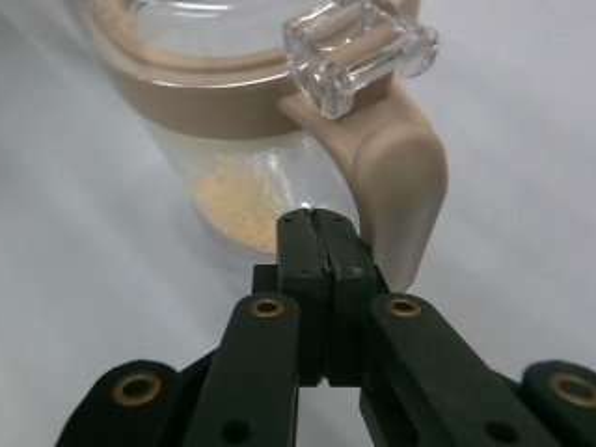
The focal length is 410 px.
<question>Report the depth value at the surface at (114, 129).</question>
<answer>19.0 centimeters</answer>
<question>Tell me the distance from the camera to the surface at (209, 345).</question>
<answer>13.9 centimeters</answer>
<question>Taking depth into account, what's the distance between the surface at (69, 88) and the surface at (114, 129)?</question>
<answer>4.4 centimeters</answer>
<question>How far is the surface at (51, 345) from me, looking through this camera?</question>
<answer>14.9 centimeters</answer>
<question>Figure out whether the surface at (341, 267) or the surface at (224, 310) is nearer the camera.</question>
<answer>the surface at (341, 267)</answer>
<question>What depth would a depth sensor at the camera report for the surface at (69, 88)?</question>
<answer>20.6 centimeters</answer>
